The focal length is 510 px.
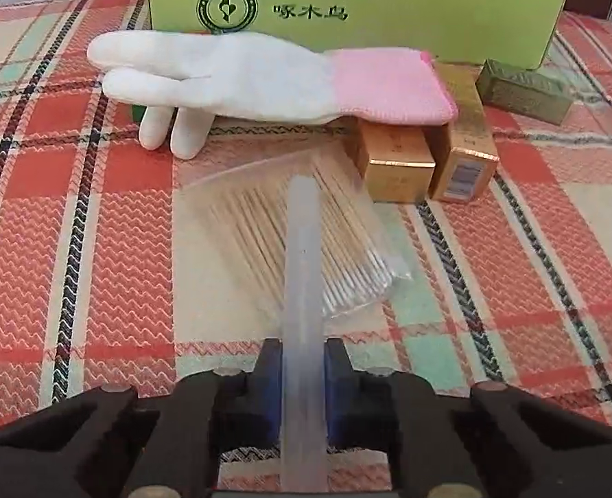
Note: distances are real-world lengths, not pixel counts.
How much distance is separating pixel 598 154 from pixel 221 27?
25.2 cm

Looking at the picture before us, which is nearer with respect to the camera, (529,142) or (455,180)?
(455,180)

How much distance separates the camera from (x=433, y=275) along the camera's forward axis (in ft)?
0.675

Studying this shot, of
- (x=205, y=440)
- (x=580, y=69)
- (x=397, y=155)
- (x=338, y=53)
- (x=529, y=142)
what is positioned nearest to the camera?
(x=205, y=440)

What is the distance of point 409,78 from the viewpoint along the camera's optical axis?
9.02 inches

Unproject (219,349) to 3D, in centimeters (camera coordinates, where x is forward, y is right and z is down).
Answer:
(17.5, -3.0, 3.5)

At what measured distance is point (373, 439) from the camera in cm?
9.9

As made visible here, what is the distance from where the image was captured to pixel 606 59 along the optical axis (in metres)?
0.384

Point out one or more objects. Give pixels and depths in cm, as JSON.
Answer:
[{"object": "translucent glue stick", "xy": [304, 284], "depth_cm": 15.7}, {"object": "small olive box", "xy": [527, 91], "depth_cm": 29.0}]

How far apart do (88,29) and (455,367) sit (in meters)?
0.320

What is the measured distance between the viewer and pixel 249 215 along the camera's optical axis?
21.9cm

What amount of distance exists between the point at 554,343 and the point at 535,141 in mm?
148

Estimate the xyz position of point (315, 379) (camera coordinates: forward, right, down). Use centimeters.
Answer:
(13.7, 0.3, 3.6)

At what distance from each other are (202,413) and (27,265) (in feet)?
0.466

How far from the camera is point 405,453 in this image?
0.074 metres

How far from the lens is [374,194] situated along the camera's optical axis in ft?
0.744

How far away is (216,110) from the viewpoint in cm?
19.9

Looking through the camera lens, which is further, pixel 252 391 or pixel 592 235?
pixel 592 235
